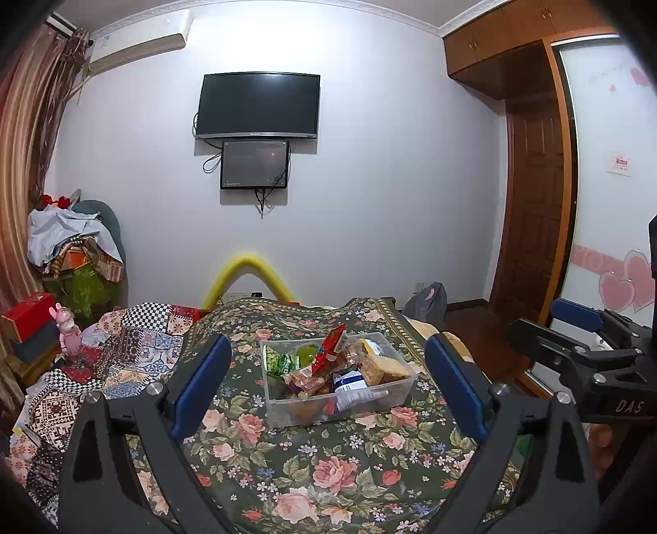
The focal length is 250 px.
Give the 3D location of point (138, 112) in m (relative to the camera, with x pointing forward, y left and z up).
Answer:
(1.056, 1.248, 0.998)

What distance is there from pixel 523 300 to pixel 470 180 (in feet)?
3.600

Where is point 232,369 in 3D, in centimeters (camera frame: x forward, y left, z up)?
(45.8, 19.8, -21.1)

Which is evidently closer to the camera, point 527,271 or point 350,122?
point 350,122

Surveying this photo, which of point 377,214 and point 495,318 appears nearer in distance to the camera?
point 377,214

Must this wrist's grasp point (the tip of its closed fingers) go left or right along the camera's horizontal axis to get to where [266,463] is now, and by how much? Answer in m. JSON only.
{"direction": "left", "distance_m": 0.089}

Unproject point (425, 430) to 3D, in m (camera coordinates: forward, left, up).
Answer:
(0.329, -0.158, -0.271)

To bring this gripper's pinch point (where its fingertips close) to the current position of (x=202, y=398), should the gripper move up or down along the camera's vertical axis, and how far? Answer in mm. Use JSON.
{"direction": "down", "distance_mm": 20}

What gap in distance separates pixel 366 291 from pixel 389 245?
0.374 metres

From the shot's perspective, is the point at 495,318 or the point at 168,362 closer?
the point at 168,362

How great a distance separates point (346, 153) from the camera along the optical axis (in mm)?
1485

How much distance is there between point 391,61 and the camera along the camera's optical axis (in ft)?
4.402

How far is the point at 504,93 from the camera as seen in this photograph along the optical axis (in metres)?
1.404

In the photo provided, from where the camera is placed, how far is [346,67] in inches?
51.14

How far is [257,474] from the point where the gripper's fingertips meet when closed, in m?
0.296

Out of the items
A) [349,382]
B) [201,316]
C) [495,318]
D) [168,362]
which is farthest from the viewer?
[495,318]

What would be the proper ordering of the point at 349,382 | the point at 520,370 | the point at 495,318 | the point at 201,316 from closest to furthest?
the point at 349,382 < the point at 201,316 < the point at 520,370 < the point at 495,318

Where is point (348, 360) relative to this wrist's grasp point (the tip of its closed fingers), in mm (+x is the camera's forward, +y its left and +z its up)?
(300, -34, -135)

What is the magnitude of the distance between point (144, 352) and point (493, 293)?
8.514ft

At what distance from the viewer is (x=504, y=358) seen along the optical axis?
1.358 meters

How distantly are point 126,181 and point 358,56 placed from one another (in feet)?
5.777

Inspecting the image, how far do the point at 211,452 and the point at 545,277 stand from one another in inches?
86.14

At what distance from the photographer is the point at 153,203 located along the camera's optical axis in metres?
1.269

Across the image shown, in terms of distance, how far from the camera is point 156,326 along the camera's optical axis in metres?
0.808

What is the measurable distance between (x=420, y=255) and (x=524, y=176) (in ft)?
3.903

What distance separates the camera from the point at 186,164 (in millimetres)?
1266

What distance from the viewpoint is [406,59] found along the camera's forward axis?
1354 mm
